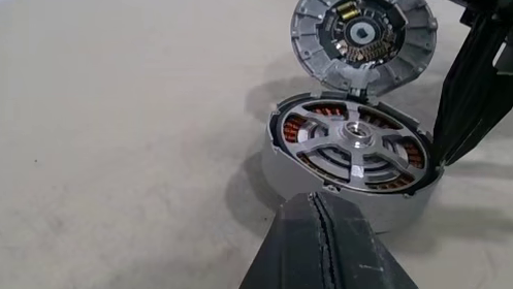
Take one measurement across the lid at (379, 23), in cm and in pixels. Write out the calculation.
Physical size ≈ 7.6 cm
Opposite edges: (300, 61), (425, 3)
Size in the image = sqrt((425 - 300)^2 + (61 - 3)^2) = 138 px
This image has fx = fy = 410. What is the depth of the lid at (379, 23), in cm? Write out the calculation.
Distance from the camera = focal length * physical size / size in the image = 410 * 7.6 / 138 = 22.6 cm
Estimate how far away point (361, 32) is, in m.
0.231
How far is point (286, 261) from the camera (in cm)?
6.8
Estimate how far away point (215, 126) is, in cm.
27.7
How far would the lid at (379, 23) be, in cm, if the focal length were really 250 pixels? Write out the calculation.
Distance from the camera = focal length * physical size / size in the image = 250 * 7.6 / 138 = 13.8 cm
